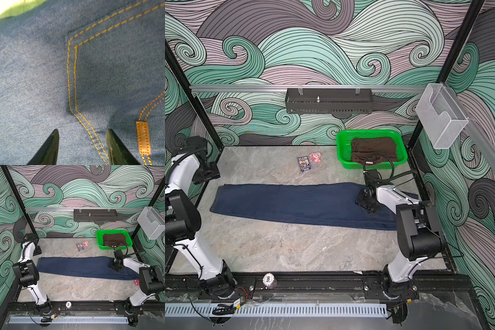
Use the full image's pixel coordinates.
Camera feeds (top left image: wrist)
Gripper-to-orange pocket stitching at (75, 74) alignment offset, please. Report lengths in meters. Lining the jaws up with the orange pocket stitching at (75, 74) requires a translation of 0.005 metres to the left and 0.053 metres up.
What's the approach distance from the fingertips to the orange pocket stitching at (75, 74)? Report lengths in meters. Along the gripper's pointing direction, the orange pocket stitching at (75, 74) lies ahead of the fingertips by 0.019 metres.
